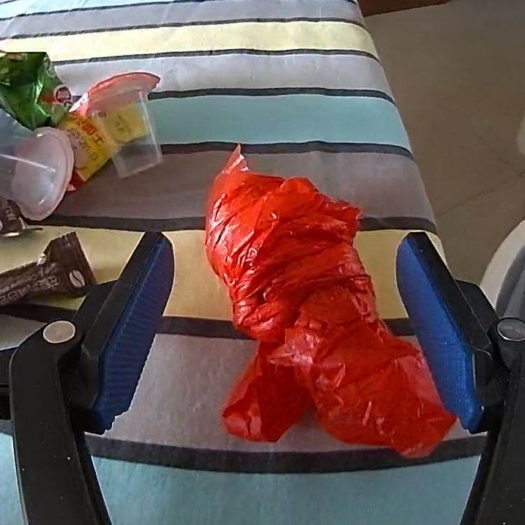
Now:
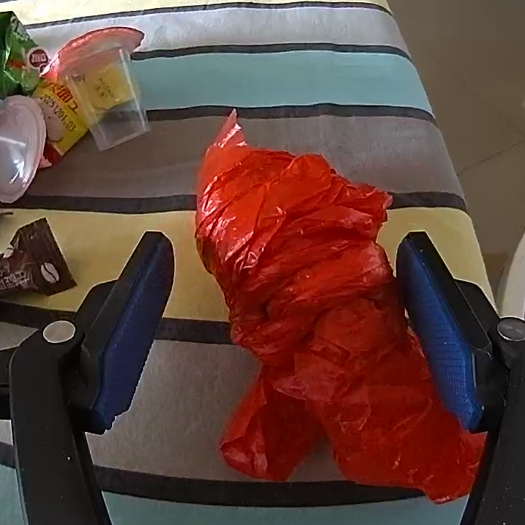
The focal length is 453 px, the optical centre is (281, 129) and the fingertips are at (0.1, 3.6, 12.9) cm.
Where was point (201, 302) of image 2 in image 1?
[207, 303]
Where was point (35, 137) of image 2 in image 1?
[63, 164]
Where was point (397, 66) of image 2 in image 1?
[381, 108]
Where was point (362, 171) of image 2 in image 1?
[345, 199]
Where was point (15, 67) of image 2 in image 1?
[46, 102]
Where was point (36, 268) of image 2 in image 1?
[65, 274]
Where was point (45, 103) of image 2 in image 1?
[72, 135]
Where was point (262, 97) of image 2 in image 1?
[261, 135]
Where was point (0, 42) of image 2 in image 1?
[32, 77]
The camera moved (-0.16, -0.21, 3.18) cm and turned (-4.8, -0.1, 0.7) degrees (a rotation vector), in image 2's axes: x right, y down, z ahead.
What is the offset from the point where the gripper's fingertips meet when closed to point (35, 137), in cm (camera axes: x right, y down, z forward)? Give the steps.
In image 1: (63, 164)
Lens distortion: too large to triangulate
Estimated depth ~ 16.8 cm
Right of the camera ~ -10.2 cm
Down from the camera ~ 0.3 cm
Offset = (right, down, depth) - fingertips = (-10.2, 0.3, 16.8) - (0.1, 3.6, 12.9) = (-10.3, -3.3, 3.9) cm
Is that point where the fingertips would close? no
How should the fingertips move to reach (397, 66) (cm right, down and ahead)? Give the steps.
In image 1: (381, 108)
Lens distortion: too large to triangulate
Estimated depth ~ 23.4 cm
Right of the camera ~ 6.2 cm
Down from the camera ~ -3.4 cm
Offset = (right, down, depth) - fingertips = (6.2, -3.4, 23.4) - (0.1, 3.6, 12.9) = (6.1, -7.0, 10.5) cm
Is that point where the fingertips would close? no
